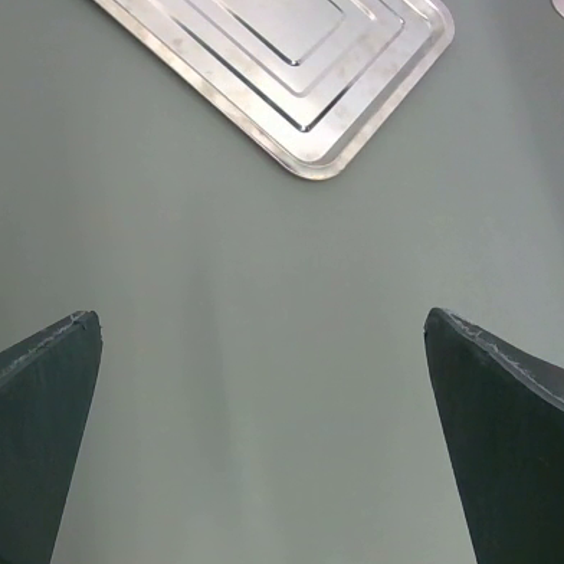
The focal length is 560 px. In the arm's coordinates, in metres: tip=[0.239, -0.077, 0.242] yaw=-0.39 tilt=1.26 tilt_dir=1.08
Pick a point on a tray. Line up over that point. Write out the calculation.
Tray: pixel (305, 42)
Where the gripper would land: (158, 408)
Offset right in the image ≈ 0.102 m
Offset up in the image ≈ 0.307 m
Image right, in the arm's axes = (cos(yaw), sin(yaw)) = (cos(-0.39), sin(-0.39)) = (0.925, -0.380)
Image up, in the arm's axes = (-sin(yaw), cos(yaw)) = (0.380, 0.925)
Move = offset right · image right + offset up · image up = 0.102 · (0.925, -0.380) + 0.307 · (0.380, 0.925) = (0.211, 0.245) m
New position = tip + move = (0.239, -0.077) + (0.211, 0.245) = (0.450, 0.168) m
Length of the move = √(0.211² + 0.245²) = 0.323 m
Already lined up (within 0.02 m)? 0.323 ≥ 0.02, so no
